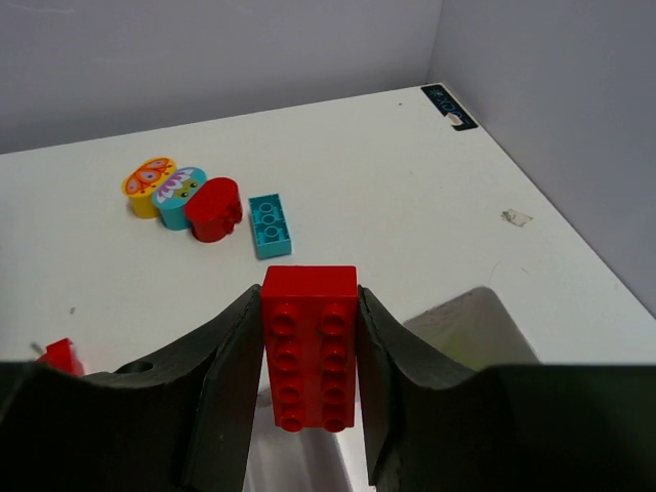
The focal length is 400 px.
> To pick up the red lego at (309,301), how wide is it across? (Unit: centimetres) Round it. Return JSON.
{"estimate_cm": 3}
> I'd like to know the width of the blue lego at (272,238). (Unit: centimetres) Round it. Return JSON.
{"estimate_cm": 3}
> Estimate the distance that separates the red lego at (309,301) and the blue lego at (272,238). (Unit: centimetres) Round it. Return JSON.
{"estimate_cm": 25}
